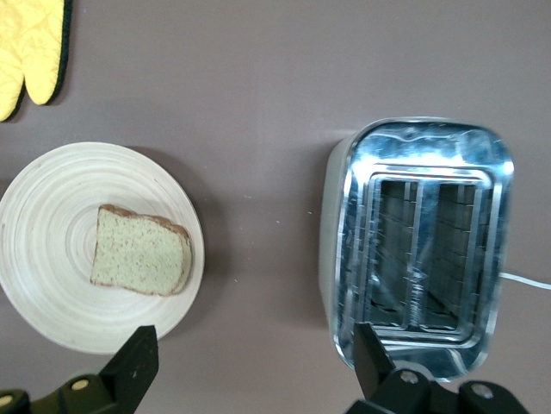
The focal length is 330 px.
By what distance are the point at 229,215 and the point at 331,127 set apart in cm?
19.3

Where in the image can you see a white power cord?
(524, 280)

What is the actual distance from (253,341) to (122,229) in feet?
0.836

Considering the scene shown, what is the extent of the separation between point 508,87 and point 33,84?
0.668 meters

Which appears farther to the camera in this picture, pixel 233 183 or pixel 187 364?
pixel 187 364

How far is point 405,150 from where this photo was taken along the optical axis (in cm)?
29.2

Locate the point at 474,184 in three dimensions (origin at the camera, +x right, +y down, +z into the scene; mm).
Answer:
(176, -22, 294)

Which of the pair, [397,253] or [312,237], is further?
[312,237]

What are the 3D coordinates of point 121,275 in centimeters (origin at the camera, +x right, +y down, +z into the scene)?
(-22.3, 9.6, 47.5)

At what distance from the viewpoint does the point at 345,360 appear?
323mm

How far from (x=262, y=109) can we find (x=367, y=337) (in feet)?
1.295

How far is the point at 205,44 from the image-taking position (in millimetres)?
466

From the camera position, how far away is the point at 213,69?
0.469 meters

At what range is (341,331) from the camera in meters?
0.317

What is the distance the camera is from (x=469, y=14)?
44.6cm

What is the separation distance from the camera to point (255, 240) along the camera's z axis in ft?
1.619

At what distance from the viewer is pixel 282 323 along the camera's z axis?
50.6cm

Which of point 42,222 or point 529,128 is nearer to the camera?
point 529,128
